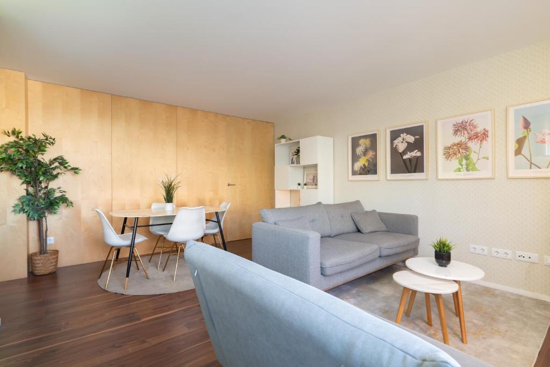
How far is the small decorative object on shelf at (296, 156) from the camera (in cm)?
502.7
